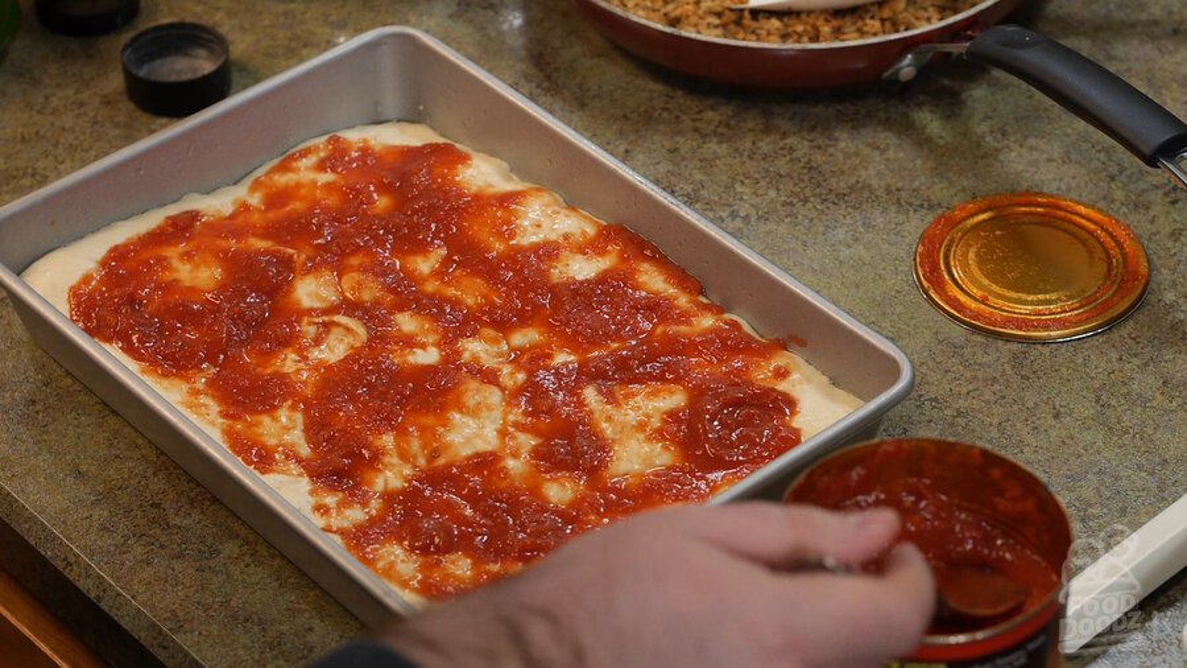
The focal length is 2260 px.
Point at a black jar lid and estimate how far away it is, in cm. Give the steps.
Pixel: (177, 67)
Edge pixels: (124, 74), (230, 62)
Apparent size = sqrt((230 - 124)^2 + (74 - 62)^2) = 107 px
True size ≈ 4.9 cm
Distance = focal length * true size / apparent size = 2260 * 4.9 / 107 = 103.5 cm
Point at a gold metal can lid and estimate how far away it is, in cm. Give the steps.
Pixel: (1030, 267)
Edge pixels: (917, 259), (1149, 275)
Apparent size = sqrt((1149 - 917)^2 + (275 - 259)^2) = 233 px
True size ≈ 9.9 cm
Distance = focal length * true size / apparent size = 2260 * 9.9 / 233 = 96.0 cm
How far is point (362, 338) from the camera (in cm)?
90.9
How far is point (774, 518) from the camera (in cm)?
66.4
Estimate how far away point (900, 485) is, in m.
0.71
